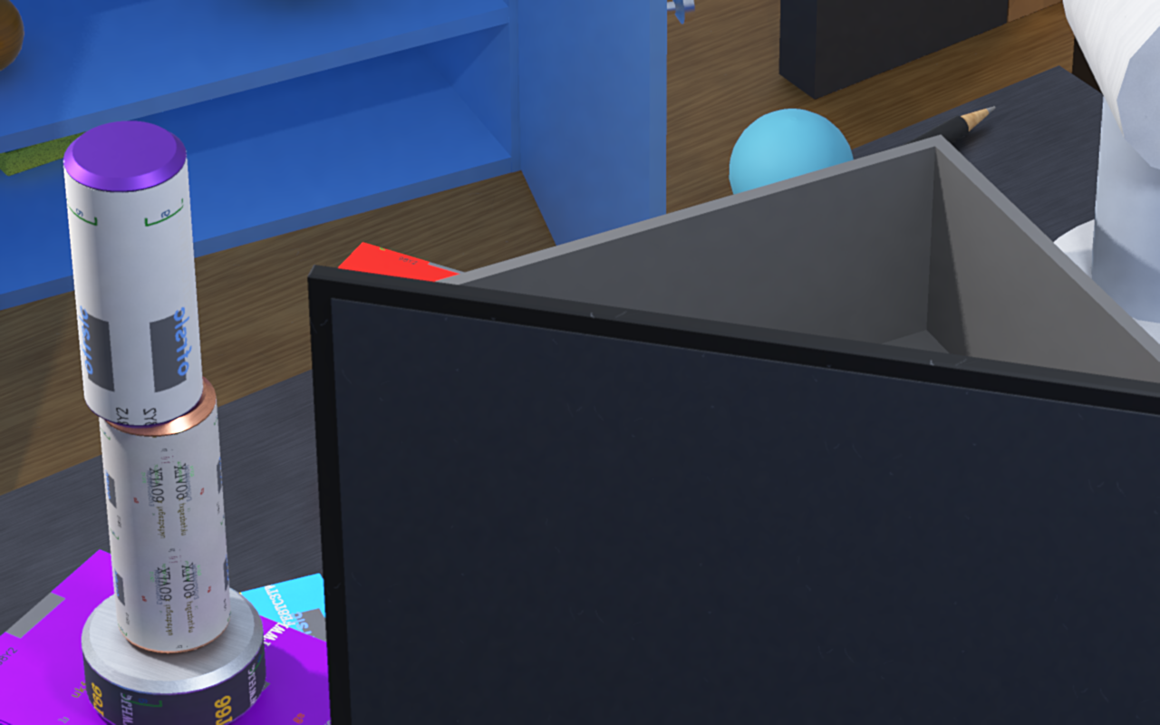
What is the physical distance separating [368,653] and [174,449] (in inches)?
11.38

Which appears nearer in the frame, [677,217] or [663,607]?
[663,607]

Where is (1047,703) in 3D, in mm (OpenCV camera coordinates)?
(174, 127, 1662)

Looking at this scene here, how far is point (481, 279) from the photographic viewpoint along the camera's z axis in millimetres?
2211

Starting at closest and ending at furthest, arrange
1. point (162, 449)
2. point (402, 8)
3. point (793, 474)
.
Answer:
point (793, 474) < point (162, 449) < point (402, 8)

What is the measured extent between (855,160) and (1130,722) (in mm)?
682

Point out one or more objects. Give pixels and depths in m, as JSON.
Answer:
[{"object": "can", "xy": [168, 529], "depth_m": 2.019}]

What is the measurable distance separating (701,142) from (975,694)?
2485 mm

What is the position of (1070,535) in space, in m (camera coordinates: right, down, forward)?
(0.178, 0.063, 1.614)

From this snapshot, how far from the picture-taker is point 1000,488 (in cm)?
161.0

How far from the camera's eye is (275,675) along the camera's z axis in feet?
6.915

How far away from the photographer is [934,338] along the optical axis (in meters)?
2.367

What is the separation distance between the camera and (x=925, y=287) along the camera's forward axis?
2.356m

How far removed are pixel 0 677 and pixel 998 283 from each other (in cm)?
55.2

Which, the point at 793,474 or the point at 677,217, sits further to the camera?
the point at 677,217

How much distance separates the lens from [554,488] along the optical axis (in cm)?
166.1

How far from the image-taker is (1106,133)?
7.505 feet

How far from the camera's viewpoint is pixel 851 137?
162.89 inches
